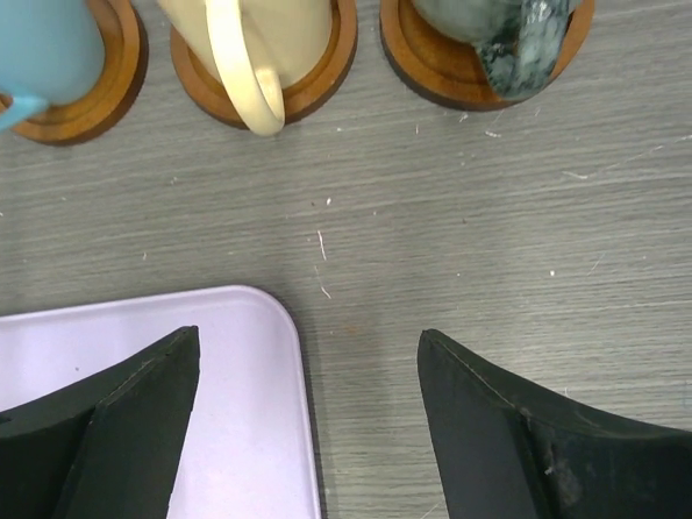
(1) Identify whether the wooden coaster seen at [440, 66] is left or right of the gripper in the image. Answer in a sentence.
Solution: In this image, the wooden coaster seen at [440, 66] sits on the gripper's right.
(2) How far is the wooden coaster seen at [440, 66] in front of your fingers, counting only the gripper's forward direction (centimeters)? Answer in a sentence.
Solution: Only counting the approach direction, the wooden coaster seen at [440, 66] is forward of the fingertip plane by 16.2 centimeters.
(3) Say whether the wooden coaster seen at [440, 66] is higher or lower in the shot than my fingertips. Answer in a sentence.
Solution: In the shot, the wooden coaster seen at [440, 66] appears higher than the fingertips.
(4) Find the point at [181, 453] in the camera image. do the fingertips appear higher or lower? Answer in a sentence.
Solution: The fingertips are higher in the camera image.
